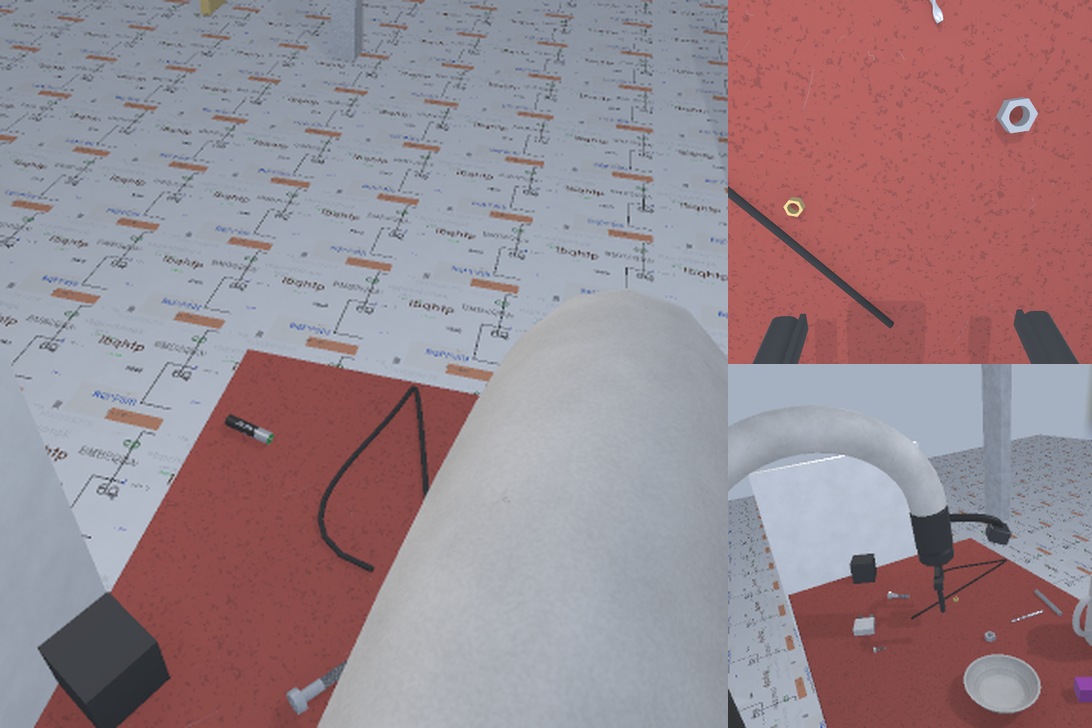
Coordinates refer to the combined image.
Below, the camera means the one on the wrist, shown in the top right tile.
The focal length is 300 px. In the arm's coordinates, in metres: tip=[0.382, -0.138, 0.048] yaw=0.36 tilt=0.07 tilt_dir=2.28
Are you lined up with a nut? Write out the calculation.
Nut: pixel (791, 210)
Where the gripper would land: (907, 240)
Error right in the image ≈ -0.069 m
Error up in the image ≈ 0.022 m
Image right, in the arm's axes = (cos(yaw), sin(yaw)) = (cos(0.36), sin(0.36)) = (0.936, 0.352)
Image up, in the arm's axes = (-sin(yaw), cos(yaw)) = (-0.352, 0.936)
Move = error right * image right + error up * image up = -0.069 * (0.936, 0.352) + 0.022 * (-0.352, 0.936) = (-0.072, -0.004) m
Goal = tip + move = (0.382, -0.138) + (-0.072, -0.004) = (0.310, -0.142) m
Length of the move = sqrt((-0.072)^2 + (-0.004)^2) = 0.072 m
Lined up (within 0.02 m)? 0.072 >= 0.02, so no
